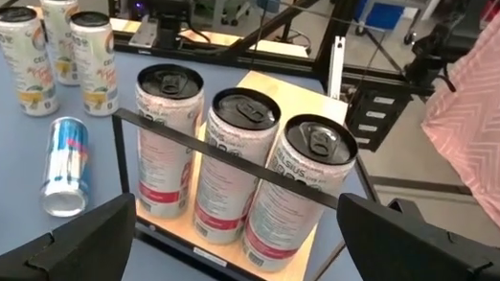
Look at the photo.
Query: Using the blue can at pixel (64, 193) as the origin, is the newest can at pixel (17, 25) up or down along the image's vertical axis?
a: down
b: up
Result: b
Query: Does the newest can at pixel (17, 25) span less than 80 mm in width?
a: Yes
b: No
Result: a
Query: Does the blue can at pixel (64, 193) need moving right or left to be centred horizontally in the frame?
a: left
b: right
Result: b
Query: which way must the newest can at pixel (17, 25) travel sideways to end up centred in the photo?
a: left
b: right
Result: b
